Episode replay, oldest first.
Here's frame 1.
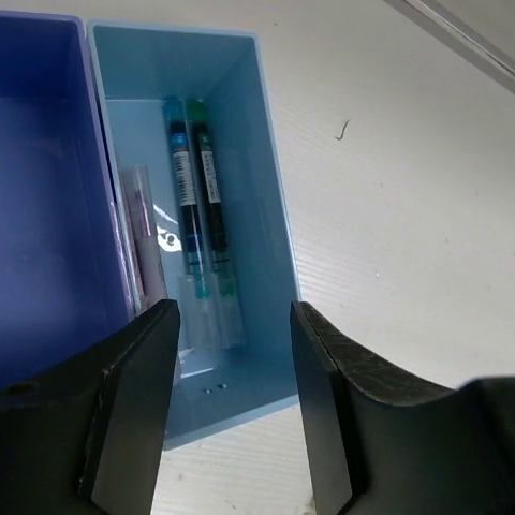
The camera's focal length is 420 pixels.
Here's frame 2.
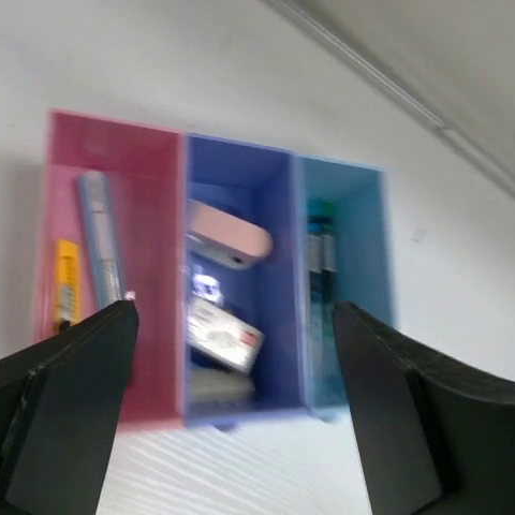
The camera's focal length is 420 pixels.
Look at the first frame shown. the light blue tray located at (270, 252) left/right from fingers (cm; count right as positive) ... +1.6
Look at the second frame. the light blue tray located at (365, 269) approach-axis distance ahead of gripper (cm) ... 11.2
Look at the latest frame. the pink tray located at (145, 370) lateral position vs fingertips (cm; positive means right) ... -6.3
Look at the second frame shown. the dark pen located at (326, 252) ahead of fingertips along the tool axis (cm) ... 14.0
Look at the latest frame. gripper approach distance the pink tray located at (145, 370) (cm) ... 3.8
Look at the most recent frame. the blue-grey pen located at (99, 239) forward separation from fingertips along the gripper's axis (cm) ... 10.3
